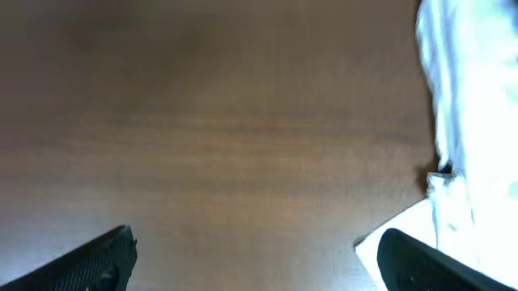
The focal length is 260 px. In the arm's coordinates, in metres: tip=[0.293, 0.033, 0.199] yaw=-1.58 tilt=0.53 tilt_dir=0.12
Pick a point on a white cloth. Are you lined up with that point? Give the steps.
White cloth: at (477, 114)
Where the gripper would land: (271, 193)
Error right in the picture ~ 0.212 m
Error up in the picture ~ 0.085 m
Picture right, in the arm's axes = (cos(yaw), sin(yaw)) = (cos(-1.58), sin(-1.58)) = (-0.009, -1.000)
Picture up, in the arm's axes = (-sin(yaw), cos(yaw)) = (1.000, -0.009)
Move = error right * picture right + error up * picture up = 0.212 * (-0.009, -1.000) + 0.085 * (1.000, -0.009) = (0.083, -0.213) m
Target = tip + move = (0.293, 0.033) + (0.083, -0.213) = (0.376, -0.180) m
Distance to move = sqrt(0.083**2 + (-0.213)**2) = 0.229 m
Lined up (within 0.02 m)? 0.229 >= 0.02, so no
